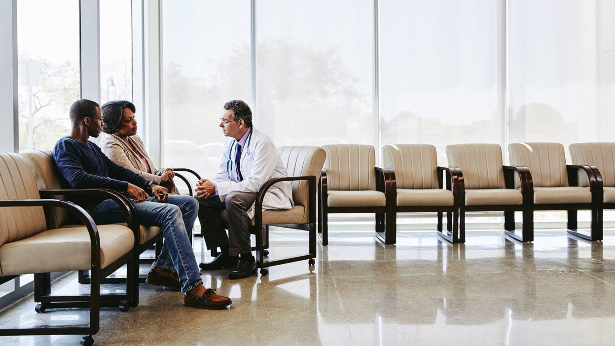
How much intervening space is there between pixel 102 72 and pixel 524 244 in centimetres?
414

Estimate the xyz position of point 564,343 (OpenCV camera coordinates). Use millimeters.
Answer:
(1174, 779, 2239)

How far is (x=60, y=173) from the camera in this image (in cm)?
285

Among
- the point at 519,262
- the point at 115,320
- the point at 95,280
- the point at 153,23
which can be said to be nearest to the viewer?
the point at 95,280

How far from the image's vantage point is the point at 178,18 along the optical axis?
5640 millimetres

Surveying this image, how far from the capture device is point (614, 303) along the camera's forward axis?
2.83m

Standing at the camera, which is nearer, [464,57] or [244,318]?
[244,318]

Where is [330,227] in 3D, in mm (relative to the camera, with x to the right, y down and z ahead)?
(269, 635, 5702)

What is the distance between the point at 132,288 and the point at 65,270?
65cm

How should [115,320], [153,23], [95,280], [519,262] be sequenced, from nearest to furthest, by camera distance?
[95,280]
[115,320]
[519,262]
[153,23]

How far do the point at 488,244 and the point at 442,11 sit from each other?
9.20 ft

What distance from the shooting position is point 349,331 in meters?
2.41

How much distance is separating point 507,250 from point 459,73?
2.35m

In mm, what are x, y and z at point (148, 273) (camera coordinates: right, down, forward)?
(-1088, 687, 3360)

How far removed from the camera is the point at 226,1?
5.65 metres

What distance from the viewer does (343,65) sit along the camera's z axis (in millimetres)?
5752

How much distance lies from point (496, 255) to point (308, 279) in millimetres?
1742

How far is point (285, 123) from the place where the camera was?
5.72 meters

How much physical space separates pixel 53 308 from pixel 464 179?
386 centimetres

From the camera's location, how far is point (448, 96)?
5805 mm

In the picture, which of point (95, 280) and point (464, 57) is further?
point (464, 57)

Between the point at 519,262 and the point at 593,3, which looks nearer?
the point at 519,262

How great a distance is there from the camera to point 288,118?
5.72m
